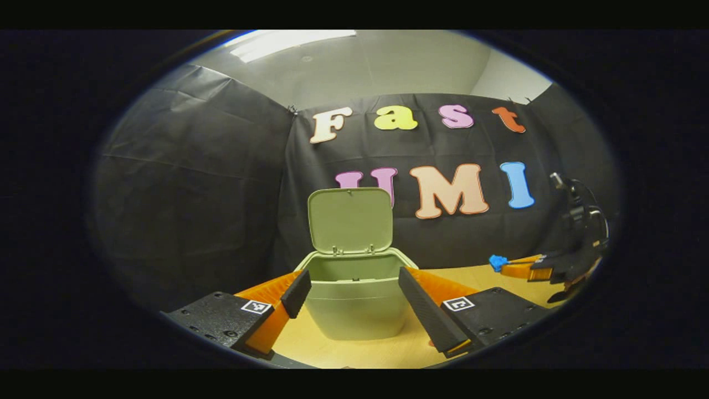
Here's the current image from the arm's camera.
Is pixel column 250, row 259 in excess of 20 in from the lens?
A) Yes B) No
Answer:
A
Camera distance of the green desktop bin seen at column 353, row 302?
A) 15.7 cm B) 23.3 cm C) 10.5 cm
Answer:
B
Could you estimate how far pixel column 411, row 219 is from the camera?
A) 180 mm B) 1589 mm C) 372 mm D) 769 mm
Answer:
D
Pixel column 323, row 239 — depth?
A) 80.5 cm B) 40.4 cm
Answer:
B
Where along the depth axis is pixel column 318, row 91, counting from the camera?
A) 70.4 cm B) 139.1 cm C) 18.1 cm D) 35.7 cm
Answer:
B
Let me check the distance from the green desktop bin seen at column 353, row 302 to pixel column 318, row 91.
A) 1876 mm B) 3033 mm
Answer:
A
